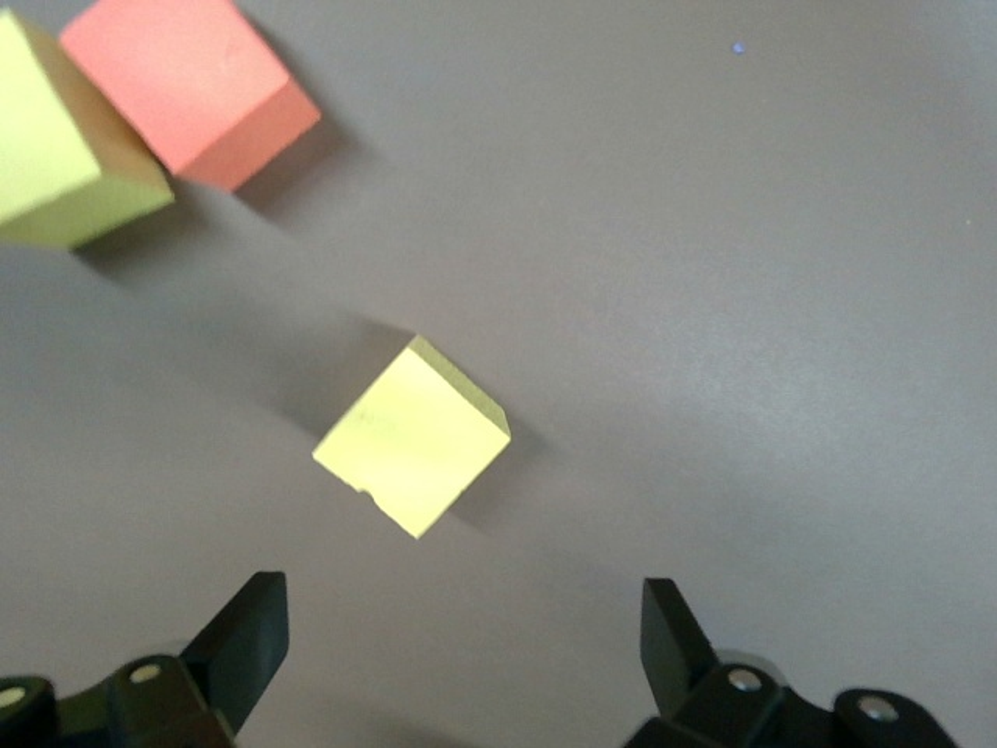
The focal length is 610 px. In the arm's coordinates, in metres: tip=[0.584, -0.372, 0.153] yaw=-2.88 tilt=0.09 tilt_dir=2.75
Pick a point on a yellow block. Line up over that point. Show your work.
Yellow block: pixel (421, 435)
Spot straight below the gripper: (462, 490)
Gap right in the image ≈ -0.017 m
Gap up in the image ≈ 0.025 m
Image right, in the arm's axes = (cos(yaw), sin(yaw)) = (cos(-2.88), sin(-2.88)) = (-0.966, -0.259)
Image up, in the arm's axes = (-sin(yaw), cos(yaw)) = (0.259, -0.966)
Move = gap right × image right + gap up × image up = -0.017 × (-0.966, -0.259) + 0.025 × (0.259, -0.966) = (0.023, -0.020) m
Goal = tip + move = (0.584, -0.372) + (0.023, -0.020) = (0.607, -0.392) m
Distance to move = √(0.023² + (-0.020)²) = 0.030 m
Already lined up (within 0.02 m)? 0.030 ≥ 0.02, so no
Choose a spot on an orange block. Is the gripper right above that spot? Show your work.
Orange block: pixel (181, 66)
Spot straight below the gripper: (462, 490)
Gap right in the image ≈ -0.101 m
Gap up in the image ≈ 0.173 m
Image right, in the arm's axes = (cos(yaw), sin(yaw)) = (cos(-2.88), sin(-2.88)) = (-0.966, -0.259)
Image up, in the arm's axes = (-sin(yaw), cos(yaw)) = (0.259, -0.966)
Move = gap right × image right + gap up × image up = -0.101 × (-0.966, -0.259) + 0.173 × (0.259, -0.966) = (0.142, -0.141) m
Goal = tip + move = (0.584, -0.372) + (0.142, -0.141) = (0.726, -0.513) m
Distance to move = √(0.142² + (-0.141)²) = 0.200 m
Lined up (within 0.02 m)? 0.200 ≥ 0.02, so no
